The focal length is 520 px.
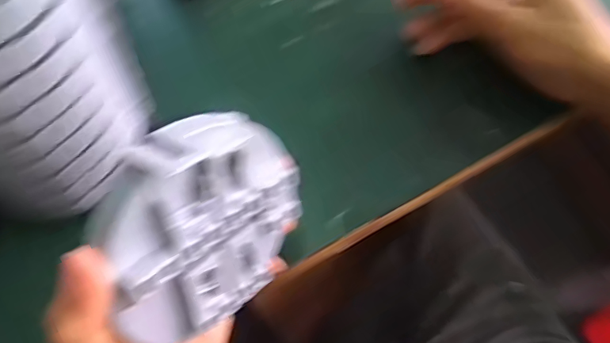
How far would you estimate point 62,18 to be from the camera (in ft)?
0.85

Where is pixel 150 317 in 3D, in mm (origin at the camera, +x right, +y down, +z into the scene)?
(-63, 60, 213)

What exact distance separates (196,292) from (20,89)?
0.13m

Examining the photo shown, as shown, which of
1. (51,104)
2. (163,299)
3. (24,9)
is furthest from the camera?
(51,104)

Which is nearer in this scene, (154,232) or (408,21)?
(154,232)

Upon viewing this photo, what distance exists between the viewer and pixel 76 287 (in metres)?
0.18

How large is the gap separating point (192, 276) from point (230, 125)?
0.07 metres

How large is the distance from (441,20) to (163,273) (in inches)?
10.06

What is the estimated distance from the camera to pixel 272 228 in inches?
9.90

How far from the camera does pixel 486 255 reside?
1.989 ft

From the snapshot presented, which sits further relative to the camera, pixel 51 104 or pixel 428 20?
pixel 428 20

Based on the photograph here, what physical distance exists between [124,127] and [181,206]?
0.494ft

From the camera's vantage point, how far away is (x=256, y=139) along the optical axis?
0.750ft

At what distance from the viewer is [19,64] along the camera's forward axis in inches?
9.52

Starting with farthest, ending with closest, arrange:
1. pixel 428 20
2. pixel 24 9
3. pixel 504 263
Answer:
pixel 504 263 > pixel 428 20 > pixel 24 9

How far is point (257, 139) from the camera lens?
0.753 ft

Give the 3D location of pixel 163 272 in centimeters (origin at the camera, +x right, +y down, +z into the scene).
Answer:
(-5.4, 3.9, 19.9)

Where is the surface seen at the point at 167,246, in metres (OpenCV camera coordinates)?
(-0.053, 0.029, 0.202)

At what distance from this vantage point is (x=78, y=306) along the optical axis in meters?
0.18

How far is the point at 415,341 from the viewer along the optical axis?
0.66 meters

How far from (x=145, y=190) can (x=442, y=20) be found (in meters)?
0.25

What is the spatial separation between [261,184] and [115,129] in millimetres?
135

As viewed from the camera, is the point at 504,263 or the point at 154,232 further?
the point at 504,263
